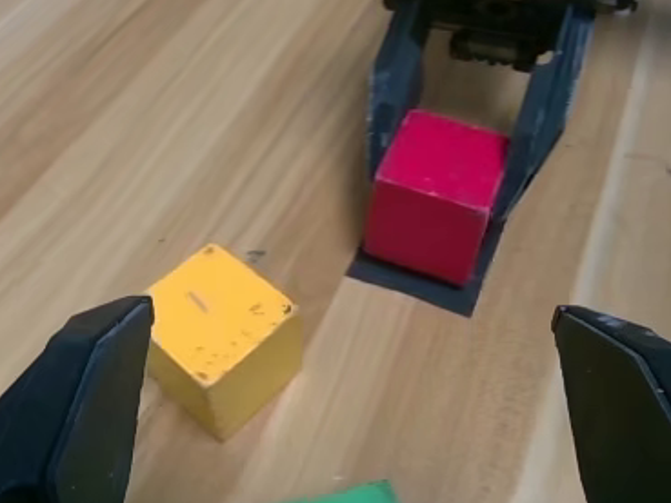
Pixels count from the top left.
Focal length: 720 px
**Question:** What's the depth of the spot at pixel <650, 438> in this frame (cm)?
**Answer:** 9.1 cm

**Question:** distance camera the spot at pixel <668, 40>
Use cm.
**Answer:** 37.1 cm

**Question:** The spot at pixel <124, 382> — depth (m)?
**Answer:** 0.102 m

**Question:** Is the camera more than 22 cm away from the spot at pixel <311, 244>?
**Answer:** yes

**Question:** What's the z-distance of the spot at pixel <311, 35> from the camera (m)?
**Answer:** 0.369 m

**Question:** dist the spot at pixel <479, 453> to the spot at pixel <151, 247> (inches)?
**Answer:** 5.7 in

